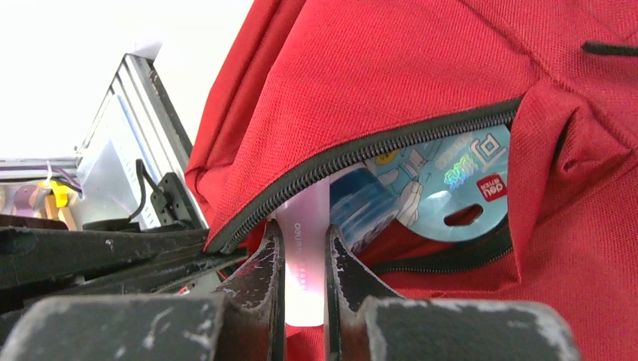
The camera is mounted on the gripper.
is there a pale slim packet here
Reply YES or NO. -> YES.
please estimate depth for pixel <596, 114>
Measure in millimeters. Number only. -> 119
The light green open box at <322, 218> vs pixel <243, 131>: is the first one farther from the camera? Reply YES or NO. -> No light green open box visible.
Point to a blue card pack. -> <444, 180>
